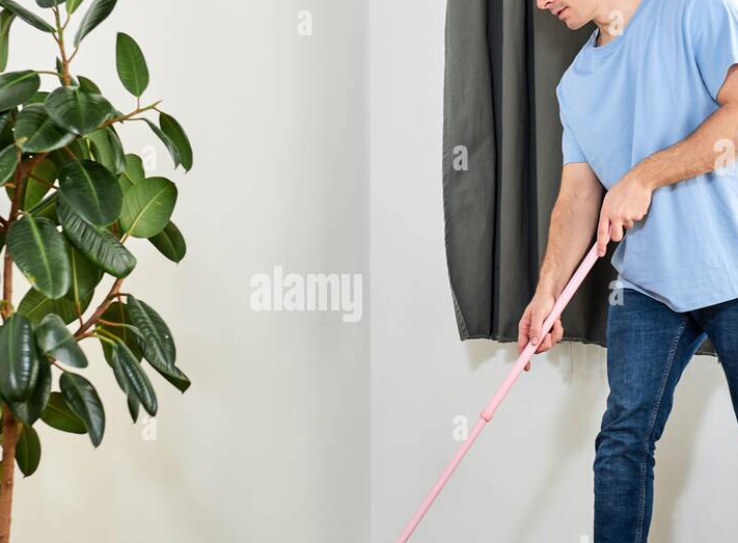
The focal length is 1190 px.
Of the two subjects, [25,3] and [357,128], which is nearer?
[25,3]

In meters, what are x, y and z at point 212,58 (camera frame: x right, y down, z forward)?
(-0.37, -0.49, 2.79)

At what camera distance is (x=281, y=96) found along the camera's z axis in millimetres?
3012

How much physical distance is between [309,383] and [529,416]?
0.56 metres

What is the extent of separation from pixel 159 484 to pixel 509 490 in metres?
0.94

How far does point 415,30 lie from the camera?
329cm

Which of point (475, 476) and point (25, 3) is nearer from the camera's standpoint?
point (25, 3)

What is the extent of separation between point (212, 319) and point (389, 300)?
0.69 meters

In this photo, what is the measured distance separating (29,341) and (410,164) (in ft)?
5.82

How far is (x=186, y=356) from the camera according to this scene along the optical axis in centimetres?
265

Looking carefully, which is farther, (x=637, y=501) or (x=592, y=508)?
(x=592, y=508)

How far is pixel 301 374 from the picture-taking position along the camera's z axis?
3.01 metres

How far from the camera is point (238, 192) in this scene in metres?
2.84

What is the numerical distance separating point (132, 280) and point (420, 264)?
37.9 inches

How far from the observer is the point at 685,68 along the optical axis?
243 cm

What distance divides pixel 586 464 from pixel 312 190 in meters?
0.98

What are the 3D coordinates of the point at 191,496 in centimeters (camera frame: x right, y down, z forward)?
(-40, 50, 263)

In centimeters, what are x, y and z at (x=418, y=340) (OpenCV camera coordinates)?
(13, 18, 321)

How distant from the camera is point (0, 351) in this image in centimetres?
162

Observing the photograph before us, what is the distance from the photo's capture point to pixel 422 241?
10.6ft

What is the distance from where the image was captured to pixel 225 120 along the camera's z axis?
282 cm
